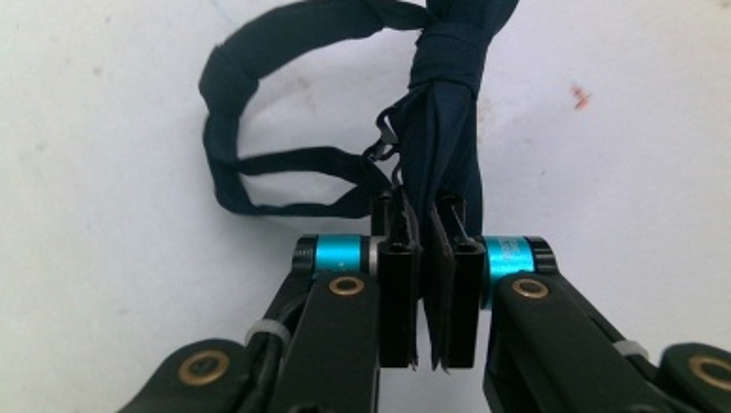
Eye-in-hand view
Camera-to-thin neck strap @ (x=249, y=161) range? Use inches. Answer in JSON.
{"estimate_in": 6.3}
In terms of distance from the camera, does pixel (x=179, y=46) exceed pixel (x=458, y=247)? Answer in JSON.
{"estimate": true}
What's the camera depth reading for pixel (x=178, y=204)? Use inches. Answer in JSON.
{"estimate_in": 6.1}
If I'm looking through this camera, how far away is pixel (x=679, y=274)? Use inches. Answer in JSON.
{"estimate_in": 5.4}
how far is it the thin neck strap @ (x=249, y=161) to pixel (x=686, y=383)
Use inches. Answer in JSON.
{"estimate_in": 5.7}
